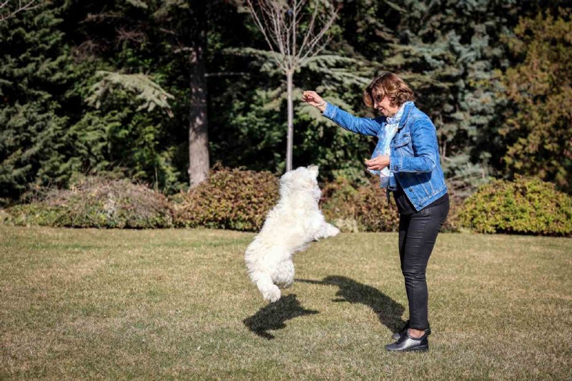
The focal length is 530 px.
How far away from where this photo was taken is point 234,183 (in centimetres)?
1177

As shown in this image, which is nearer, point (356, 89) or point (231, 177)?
point (231, 177)

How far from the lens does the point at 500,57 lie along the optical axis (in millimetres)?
18266

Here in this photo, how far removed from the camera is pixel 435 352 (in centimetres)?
455

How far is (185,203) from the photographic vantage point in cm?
1192

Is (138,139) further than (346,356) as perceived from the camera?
Yes

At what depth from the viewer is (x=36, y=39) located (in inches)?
522

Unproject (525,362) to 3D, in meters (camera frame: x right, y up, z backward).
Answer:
(1.98, -1.42, -4.37)

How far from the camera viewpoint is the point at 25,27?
13.3 m

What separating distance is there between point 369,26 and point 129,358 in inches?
559

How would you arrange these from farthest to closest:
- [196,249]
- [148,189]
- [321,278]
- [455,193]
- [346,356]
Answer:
[455,193], [148,189], [196,249], [321,278], [346,356]

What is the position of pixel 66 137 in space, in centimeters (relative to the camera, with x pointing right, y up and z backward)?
(-572, 139, -1380)

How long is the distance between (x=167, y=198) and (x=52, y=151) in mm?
3542

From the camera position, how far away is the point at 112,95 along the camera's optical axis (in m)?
13.6

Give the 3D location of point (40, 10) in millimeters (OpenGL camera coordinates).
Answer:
(-6264, 4588, -13516)

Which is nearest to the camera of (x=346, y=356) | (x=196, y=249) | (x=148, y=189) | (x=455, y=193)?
(x=346, y=356)

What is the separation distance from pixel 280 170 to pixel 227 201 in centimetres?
538

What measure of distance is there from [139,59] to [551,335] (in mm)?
15198

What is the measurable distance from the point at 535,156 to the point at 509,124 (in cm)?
152

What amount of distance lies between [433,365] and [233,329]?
1854mm

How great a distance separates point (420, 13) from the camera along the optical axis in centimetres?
1805

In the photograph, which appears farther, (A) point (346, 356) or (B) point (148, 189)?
(B) point (148, 189)

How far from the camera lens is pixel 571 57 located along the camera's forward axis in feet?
47.1
